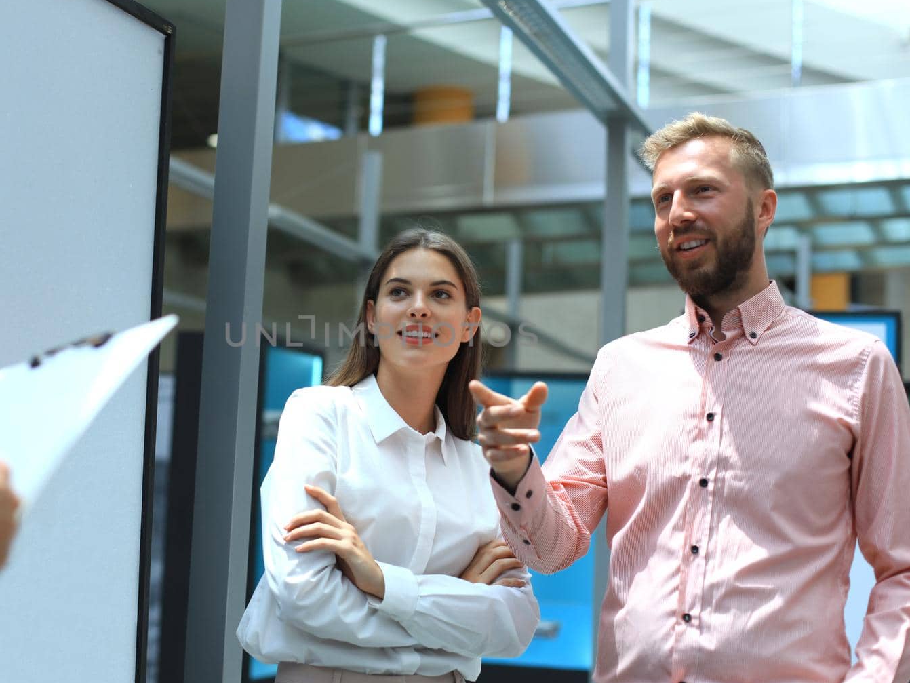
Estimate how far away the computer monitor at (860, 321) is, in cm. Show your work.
Edge pixels: (813, 311), (900, 362)
Real span ≈ 39.0 cm
Span in the image = √((900 - 813)² + (362 - 311)²) = 101 px
Focal length ≈ 1080 px
Depth = focal length · real span / span in the image = 1080 · 39.0 / 101 = 417.0 cm
